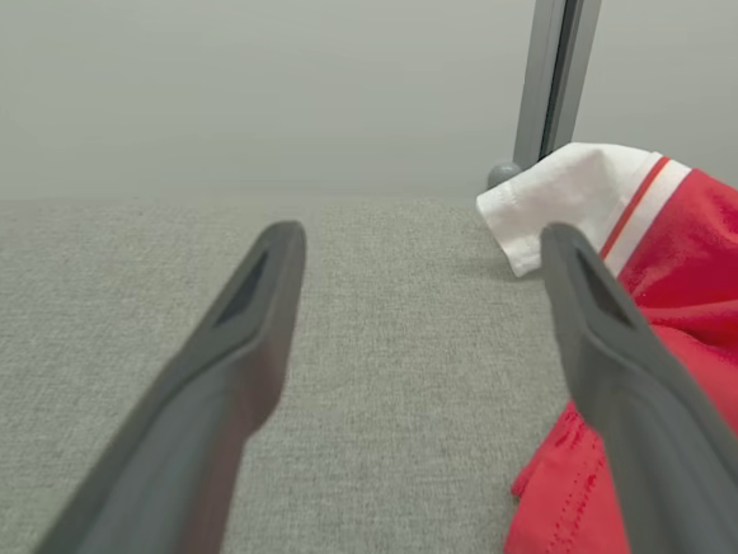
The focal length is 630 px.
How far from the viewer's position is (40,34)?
0.625 metres

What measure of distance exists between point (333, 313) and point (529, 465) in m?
0.119

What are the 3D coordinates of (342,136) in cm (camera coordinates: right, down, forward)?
(-2.9, -15.3, 67.3)

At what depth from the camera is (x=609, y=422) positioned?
77 millimetres

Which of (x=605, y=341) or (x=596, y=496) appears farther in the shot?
(x=596, y=496)

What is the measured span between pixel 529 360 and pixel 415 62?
1.437 ft

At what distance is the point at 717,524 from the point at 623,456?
0.049 ft

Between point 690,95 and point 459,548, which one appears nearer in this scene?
point 459,548

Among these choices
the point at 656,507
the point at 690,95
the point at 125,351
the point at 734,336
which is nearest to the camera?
the point at 656,507

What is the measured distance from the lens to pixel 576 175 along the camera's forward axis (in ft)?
0.869

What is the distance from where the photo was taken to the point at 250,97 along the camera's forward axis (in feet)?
2.140

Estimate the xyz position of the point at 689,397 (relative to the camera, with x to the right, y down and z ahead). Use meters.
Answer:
(0.036, 0.014, 0.069)

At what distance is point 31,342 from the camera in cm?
28.4

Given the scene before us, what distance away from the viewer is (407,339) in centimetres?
27.2

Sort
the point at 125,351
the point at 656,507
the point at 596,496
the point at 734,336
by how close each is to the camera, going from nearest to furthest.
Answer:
the point at 656,507 < the point at 596,496 < the point at 734,336 < the point at 125,351

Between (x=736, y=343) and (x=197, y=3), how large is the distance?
0.563m

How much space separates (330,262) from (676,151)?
1.695ft

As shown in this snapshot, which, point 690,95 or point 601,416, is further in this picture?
point 690,95

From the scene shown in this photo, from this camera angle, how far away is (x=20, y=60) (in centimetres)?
64.3

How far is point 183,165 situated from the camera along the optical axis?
2.321 ft

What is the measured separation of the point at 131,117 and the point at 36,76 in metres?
0.099

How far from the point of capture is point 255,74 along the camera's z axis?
2.086 ft

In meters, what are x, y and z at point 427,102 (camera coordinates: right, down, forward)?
(0.061, -0.185, 0.642)
